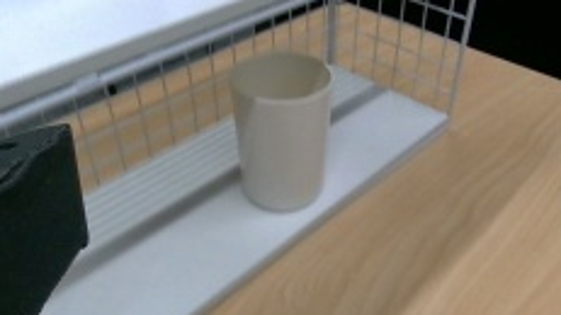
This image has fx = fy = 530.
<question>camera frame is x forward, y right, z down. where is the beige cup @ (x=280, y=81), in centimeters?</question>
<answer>39.9, -1.2, -5.6</answer>
